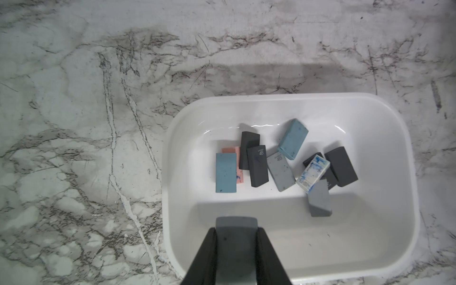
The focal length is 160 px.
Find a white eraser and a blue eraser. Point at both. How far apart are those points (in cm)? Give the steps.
White eraser: at (315, 169), depth: about 18.9 cm
Blue eraser: at (292, 141), depth: about 19.4 cm
Difference in the image plane: about 4.0 cm
Depth difference = 19.4 - 18.9 = 0.5 cm
Distance = sqrt(difference in the image plane^2 + depth difference^2) = sqrt(4.0^2 + 0.5^2) = 4.0 cm
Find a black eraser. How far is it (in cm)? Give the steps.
Position in the image: (257, 151)
Edge pixels: (248, 167), (267, 165)
Size in the image = sqrt((267 - 248)^2 + (167 - 165)^2) = 19 px
True size: about 2.3 cm
Distance from the camera = focal length * true size / size in the image = 160 * 2.3 / 19 = 19.4 cm
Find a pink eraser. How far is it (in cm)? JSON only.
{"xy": [235, 149], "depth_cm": 19.8}
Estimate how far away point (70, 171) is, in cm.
19.2
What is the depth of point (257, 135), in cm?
19.3
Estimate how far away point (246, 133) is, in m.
0.193
